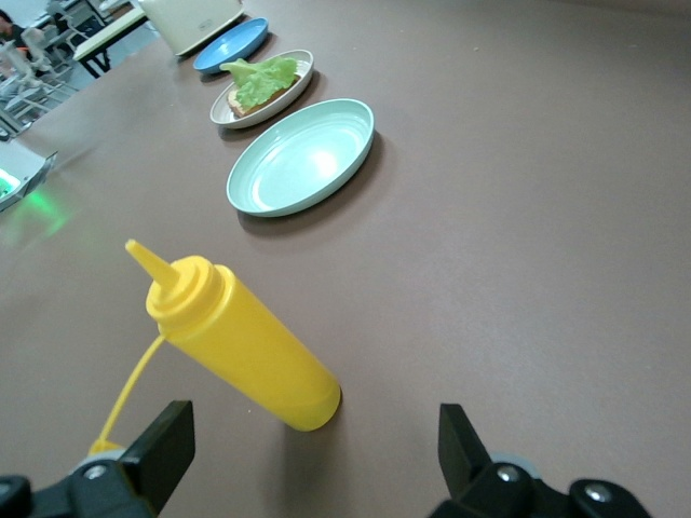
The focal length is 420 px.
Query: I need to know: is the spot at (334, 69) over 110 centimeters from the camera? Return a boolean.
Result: false
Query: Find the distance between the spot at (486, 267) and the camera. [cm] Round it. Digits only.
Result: 32
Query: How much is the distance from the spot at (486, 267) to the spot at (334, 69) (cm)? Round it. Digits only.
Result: 49
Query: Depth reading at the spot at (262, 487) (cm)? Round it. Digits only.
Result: 28
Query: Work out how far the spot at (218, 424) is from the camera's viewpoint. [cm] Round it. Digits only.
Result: 33
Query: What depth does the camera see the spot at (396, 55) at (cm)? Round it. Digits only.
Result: 60
